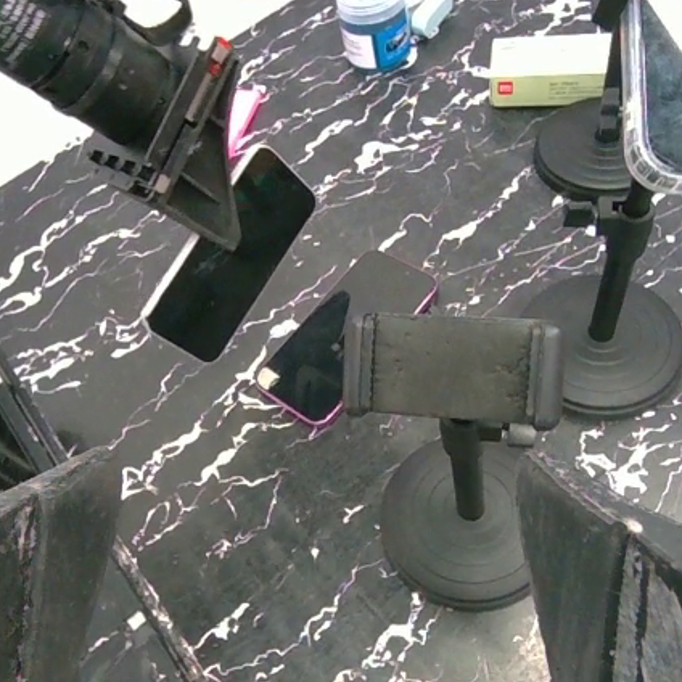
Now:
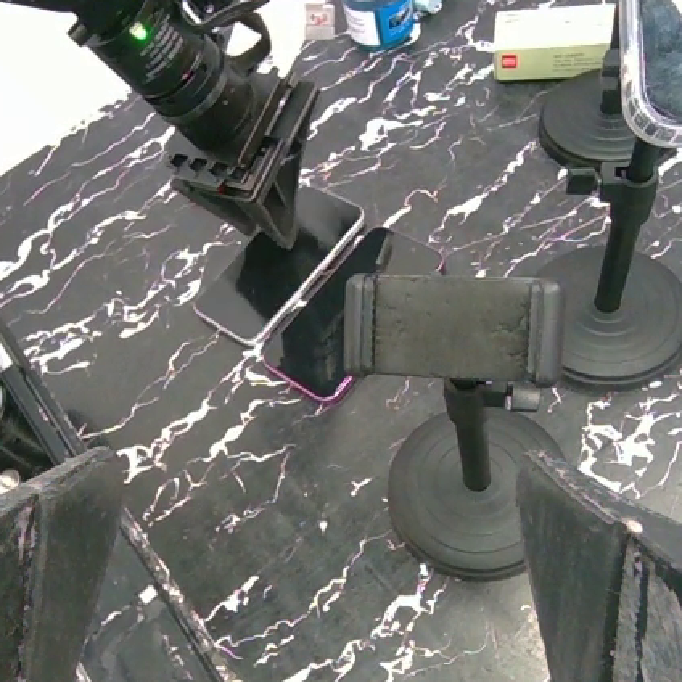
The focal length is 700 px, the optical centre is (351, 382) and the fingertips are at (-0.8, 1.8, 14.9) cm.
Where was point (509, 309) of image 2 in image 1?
[508, 350]
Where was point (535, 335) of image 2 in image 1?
[535, 378]
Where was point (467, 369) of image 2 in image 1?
[465, 409]
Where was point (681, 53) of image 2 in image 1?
out of view
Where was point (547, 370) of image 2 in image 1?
[547, 413]
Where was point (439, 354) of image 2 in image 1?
[438, 394]
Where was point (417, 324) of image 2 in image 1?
[416, 363]
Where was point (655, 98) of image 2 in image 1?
[657, 147]
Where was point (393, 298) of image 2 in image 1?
[392, 337]
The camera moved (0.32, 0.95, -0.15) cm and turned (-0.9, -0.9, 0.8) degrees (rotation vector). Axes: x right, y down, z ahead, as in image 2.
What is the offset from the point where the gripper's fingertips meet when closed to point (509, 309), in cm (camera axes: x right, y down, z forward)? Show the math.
Same point in image 1: (508, 350)
Lens distortion: small
Without the rotation = (508, 350) rotated by (0.9, 0.9, -0.8) degrees = (519, 337)
Shift in y = 337 - 309 = 28 px
Pixels from centre = 337 - 382 = -45 px
Depth = (focal length * move down - pixels from centre * move ahead) / shift = (700 * 0.95 - (-45) * (-0.15)) / 28 = (665 - 6.75) / 28 = 658.25 / 28 = 23.5 cm
Right of the camera = (x - centre x) * depth / focal length = (509 - 351) * 23.5 / 700 = 5.3 cm
Down from the camera = (y - centre y) * depth / focal length = (309 - 382) * 23.5 / 700 = -2.5 cm
Offset = (right, down, depth) - fingertips = (5.3, -2.5, 23.5) - (-0.8, 1.8, 14.9) = (6.1, -4.3, 8.6) cm
Between the fingers? no
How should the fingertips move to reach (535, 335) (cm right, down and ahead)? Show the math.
Same point in image 1: (535, 378)
Lens distortion: small
Without the rotation = (535, 378) rotated by (0.9, 0.9, -0.8) degrees = (547, 364)
Shift in y = 364 - 335 = 29 px
Pixels from centre = 364 - 382 = -18 px
Depth = (focal length * move down - pixels from centre * move ahead) / shift = (700 * 0.95 - (-18) * (-0.15)) / 29 = (665 - 2.7) / 29 = 662.3 / 29 = 22.8 cm
Right of the camera = (x - centre x) * depth / focal length = (535 - 351) * 22.8 / 700 = 6.0 cm
Down from the camera = (y - centre y) * depth / focal length = (335 - 382) * 22.8 / 700 = -1.5 cm
Offset = (right, down, depth) - fingertips = (6.0, -1.5, 22.8) - (-0.8, 1.8, 14.9) = (6.8, -3.3, 7.9) cm
Between the fingers? no
